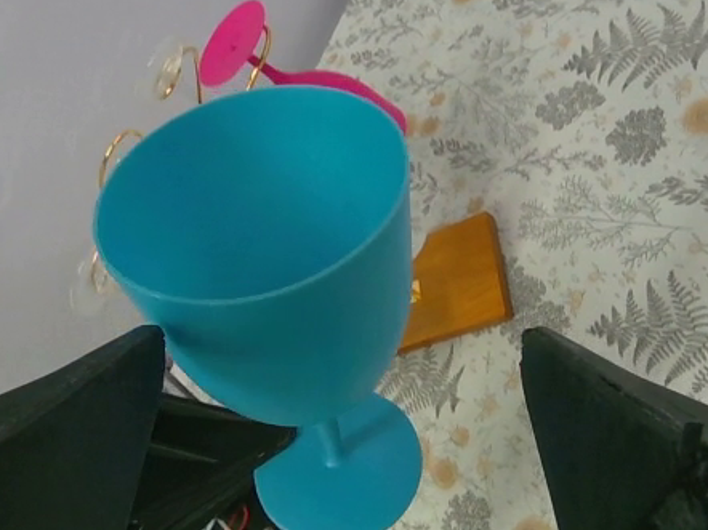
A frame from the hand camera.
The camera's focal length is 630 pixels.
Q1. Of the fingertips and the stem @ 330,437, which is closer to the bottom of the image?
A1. the stem @ 330,437

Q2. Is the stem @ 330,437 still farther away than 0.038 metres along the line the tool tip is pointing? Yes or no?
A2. no

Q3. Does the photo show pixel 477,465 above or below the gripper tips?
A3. below

